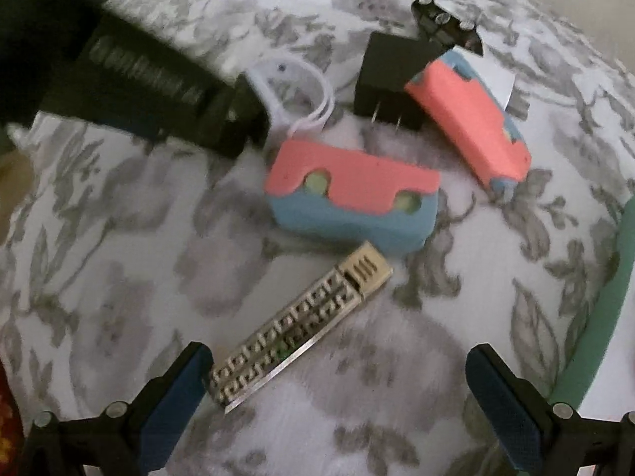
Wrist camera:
### Grasp planning: width of the patterned metal bar?
16 millimetres

### Checking: how far is the patterned metal bar from my camera right now?
101 millimetres

